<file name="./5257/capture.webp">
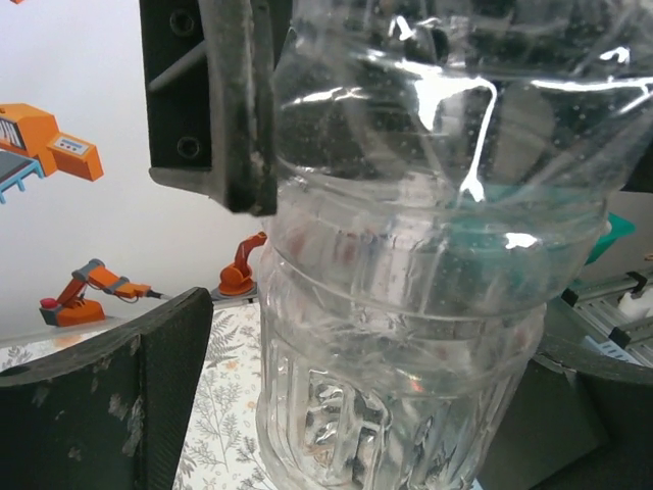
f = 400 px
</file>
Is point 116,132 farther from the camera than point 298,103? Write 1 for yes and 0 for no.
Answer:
1
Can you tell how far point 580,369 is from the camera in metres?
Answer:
~0.078 m.
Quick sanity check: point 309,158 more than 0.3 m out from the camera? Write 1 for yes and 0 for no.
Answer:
0
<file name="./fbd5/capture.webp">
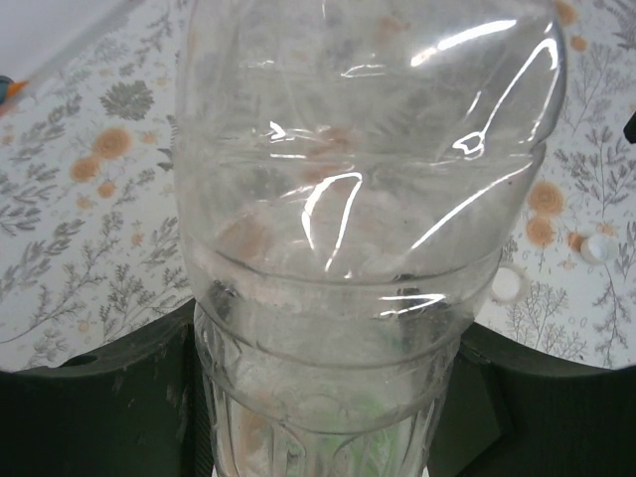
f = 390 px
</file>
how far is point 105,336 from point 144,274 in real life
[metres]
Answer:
~0.067 m.
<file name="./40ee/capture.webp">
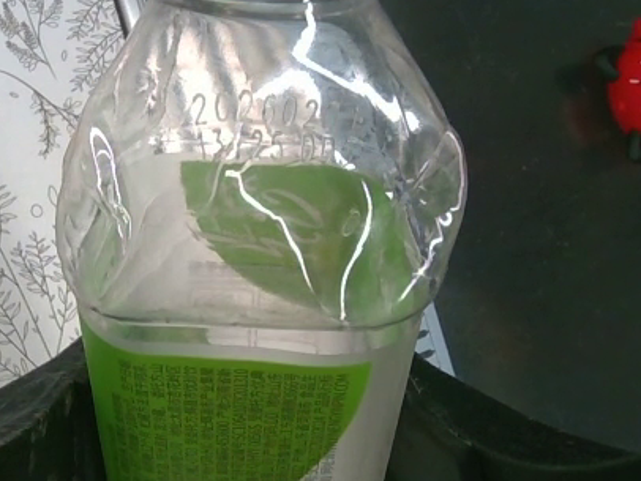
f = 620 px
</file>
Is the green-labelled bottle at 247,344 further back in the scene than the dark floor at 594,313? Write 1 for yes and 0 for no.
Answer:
0
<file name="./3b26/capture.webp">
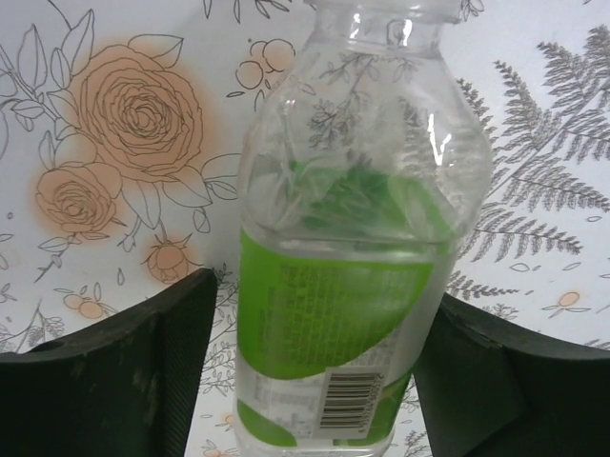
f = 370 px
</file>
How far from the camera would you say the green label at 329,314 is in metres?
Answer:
~0.085 m.
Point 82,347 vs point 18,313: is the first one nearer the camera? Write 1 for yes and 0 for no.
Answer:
1
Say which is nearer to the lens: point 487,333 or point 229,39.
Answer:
Point 487,333.
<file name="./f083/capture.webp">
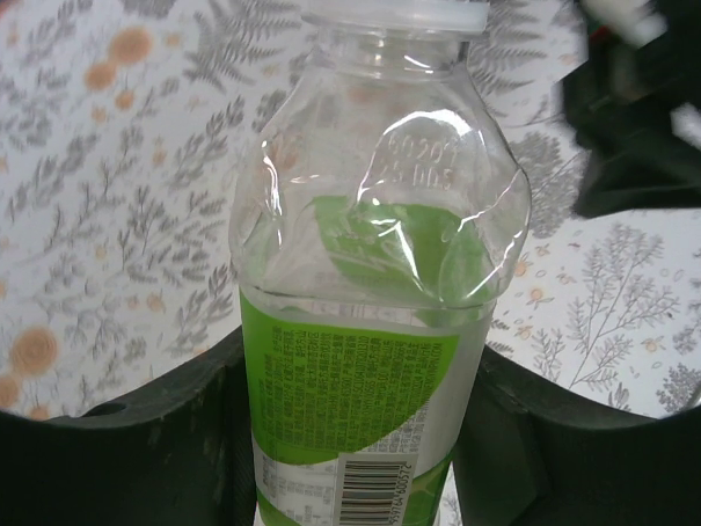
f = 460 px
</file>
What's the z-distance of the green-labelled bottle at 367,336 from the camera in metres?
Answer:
~0.080 m.
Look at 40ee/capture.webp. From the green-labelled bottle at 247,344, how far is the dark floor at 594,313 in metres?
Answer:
~0.396 m.
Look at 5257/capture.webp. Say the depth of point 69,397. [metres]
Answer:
~0.073 m.
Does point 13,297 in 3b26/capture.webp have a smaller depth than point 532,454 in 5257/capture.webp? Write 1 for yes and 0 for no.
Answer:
0
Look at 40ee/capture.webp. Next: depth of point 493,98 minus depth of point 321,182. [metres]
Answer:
~0.333 m.
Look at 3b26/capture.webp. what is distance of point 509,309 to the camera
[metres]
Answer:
~0.168 m.
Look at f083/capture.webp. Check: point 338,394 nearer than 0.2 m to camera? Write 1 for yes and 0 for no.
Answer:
1
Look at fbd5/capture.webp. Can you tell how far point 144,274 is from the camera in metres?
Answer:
~0.388 m.
